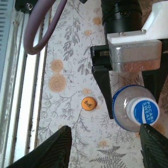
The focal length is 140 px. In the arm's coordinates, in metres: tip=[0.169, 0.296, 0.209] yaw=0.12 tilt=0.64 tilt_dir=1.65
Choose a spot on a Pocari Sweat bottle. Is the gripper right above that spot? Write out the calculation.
Pocari Sweat bottle: pixel (124, 117)
Where the gripper would land: (102, 115)
Gap right in the picture ≈ 0.025 m
Gap up in the picture ≈ 0.005 m
Picture right, in the arm's axes = (cos(yaw), sin(yaw)) = (cos(0.12), sin(0.12)) = (0.993, 0.120)
Picture up, in the arm's axes = (-sin(yaw), cos(yaw)) = (-0.120, 0.993)
Move = gap right × picture right + gap up × picture up = 0.025 × (0.993, 0.120) + 0.005 × (-0.120, 0.993) = (0.024, 0.008) m
Goal = tip + move = (0.169, 0.296) + (0.024, 0.008) = (0.193, 0.304) m
Distance to move = √(0.024² + 0.008²) = 0.025 m
Lined up (within 0.02 m)? 0.025 ≥ 0.02, so no
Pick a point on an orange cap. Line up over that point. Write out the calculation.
Orange cap: pixel (89, 103)
Where the gripper would land: (102, 115)
Gap right in the picture ≈ -0.027 m
Gap up in the picture ≈ 0.026 m
Picture right, in the arm's axes = (cos(yaw), sin(yaw)) = (cos(0.12), sin(0.12)) = (0.993, 0.120)
Picture up, in the arm's axes = (-sin(yaw), cos(yaw)) = (-0.120, 0.993)
Move = gap right × picture right + gap up × picture up = -0.027 × (0.993, 0.120) + 0.026 × (-0.120, 0.993) = (-0.030, 0.023) m
Goal = tip + move = (0.169, 0.296) + (-0.030, 0.023) = (0.139, 0.319) m
Distance to move = √((-0.030)² + 0.023²) = 0.038 m
Already lined up (within 0.02 m)? 0.038 ≥ 0.02, so no
